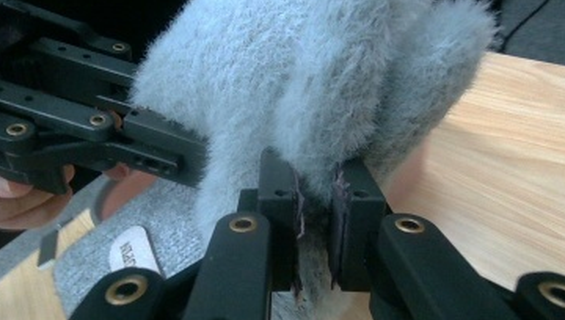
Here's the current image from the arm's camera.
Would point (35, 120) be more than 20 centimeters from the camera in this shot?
no
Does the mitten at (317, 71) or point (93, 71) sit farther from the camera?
point (93, 71)
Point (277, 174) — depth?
about 8.8 centimeters
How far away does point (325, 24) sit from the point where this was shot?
about 8.6 centimeters
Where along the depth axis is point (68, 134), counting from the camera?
about 11.2 centimeters
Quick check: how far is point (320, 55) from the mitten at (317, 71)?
about 0.4 centimeters
